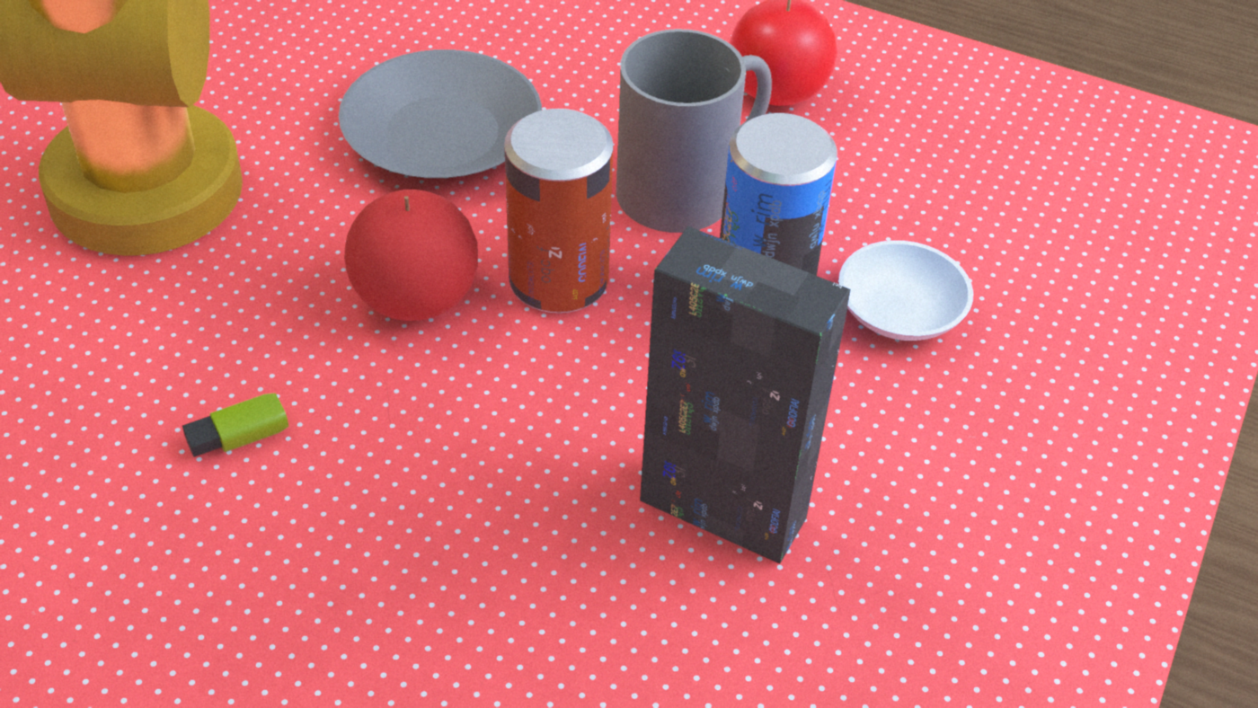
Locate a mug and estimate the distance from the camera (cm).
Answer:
[680, 137], 102.3 cm

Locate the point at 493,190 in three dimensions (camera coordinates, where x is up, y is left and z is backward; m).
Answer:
(0.115, 0.095, -1.109)

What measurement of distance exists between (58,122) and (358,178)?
0.228 m

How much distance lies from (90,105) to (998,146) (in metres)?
0.631

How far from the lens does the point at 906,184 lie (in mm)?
1127

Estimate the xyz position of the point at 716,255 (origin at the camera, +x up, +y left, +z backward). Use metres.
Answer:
(0.049, -0.044, -0.796)

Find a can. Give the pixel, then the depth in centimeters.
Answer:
(558, 209), 95.8 centimeters

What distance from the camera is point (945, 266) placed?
3.429 ft

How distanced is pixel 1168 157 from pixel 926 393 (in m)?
0.313

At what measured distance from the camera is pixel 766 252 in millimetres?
987

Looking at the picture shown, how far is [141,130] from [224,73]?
0.620ft

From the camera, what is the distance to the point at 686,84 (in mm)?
1090

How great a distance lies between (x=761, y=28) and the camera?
1134 mm

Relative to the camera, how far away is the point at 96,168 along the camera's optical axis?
103.1cm

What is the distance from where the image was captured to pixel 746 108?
1.179m

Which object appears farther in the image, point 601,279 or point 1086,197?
point 1086,197

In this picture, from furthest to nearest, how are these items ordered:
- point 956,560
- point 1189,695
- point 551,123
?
point 1189,695 > point 551,123 > point 956,560

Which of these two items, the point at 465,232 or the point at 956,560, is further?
the point at 465,232

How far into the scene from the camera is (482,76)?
3.843 ft
